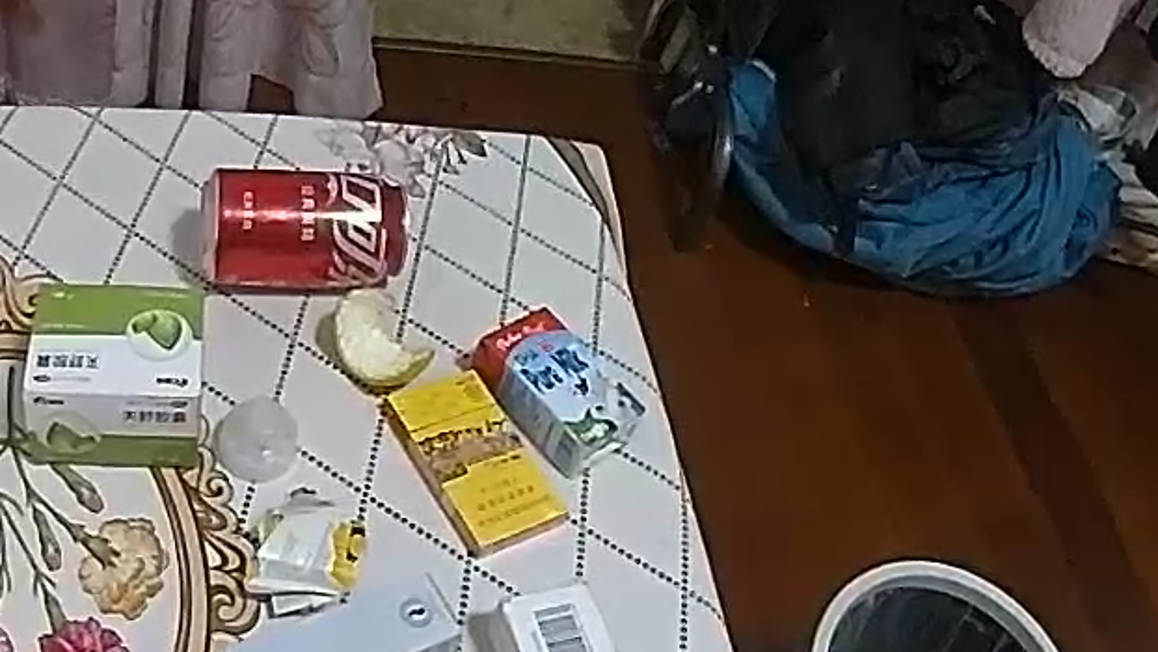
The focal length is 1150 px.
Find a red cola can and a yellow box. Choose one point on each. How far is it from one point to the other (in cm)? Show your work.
Red cola can: at (308, 230), depth ≈ 59.1 cm
Yellow box: at (475, 462), depth ≈ 57.9 cm
Gap across the image ≈ 15.2 cm
Depth gap = 59.1 - 57.9 = 1.2 cm
Total distance = √(gap across the image² + depth gap²) = √(15.2² + 1.2²) = 15.2 cm
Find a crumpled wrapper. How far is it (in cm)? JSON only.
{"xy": [308, 556], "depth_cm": 51.9}
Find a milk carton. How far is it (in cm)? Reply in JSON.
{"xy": [559, 388], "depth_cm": 60.0}
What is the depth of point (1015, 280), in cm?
143.4
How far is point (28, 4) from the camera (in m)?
1.079
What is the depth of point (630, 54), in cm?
165.4
